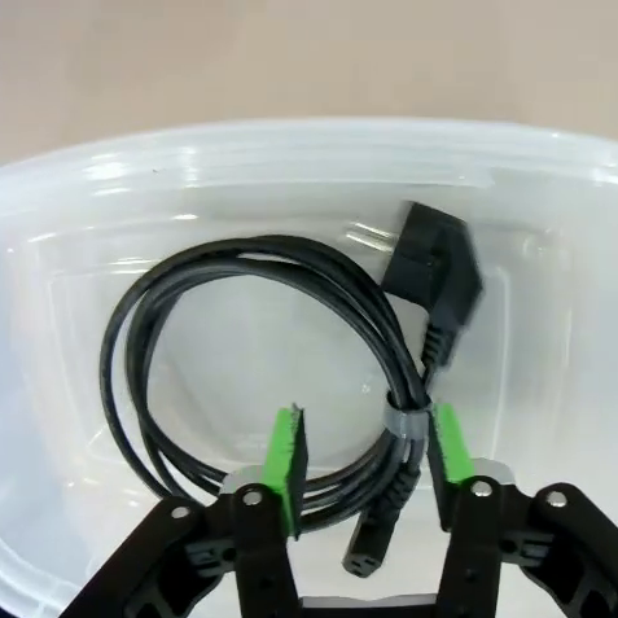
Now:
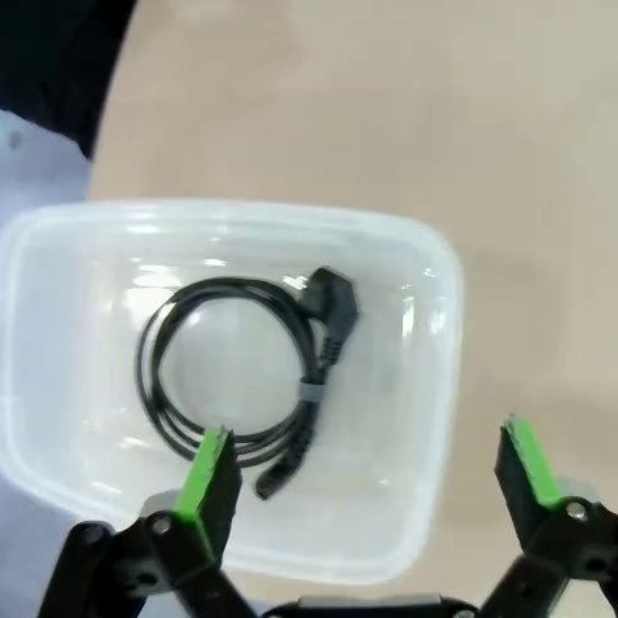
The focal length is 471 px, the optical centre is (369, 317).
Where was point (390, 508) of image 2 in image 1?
hidden
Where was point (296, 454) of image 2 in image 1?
[393, 504]
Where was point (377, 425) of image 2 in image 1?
[499, 436]
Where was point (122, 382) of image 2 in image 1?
[100, 417]
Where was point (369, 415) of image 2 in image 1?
[488, 424]
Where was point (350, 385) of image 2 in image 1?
[458, 387]
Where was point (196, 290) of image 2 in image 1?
[180, 278]
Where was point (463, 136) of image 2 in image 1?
out of view
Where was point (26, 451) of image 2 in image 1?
[4, 560]
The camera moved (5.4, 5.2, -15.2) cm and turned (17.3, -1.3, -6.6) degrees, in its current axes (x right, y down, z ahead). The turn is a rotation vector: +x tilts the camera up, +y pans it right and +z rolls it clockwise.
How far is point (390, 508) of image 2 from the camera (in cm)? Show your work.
Match in image 1: hidden, so can't triangulate
Depth by eye ≈ 35.3 cm
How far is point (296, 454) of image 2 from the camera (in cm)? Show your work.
Match in image 1: (393, 504)
Lens distortion: too large to triangulate
Depth by eye ≈ 32.9 cm
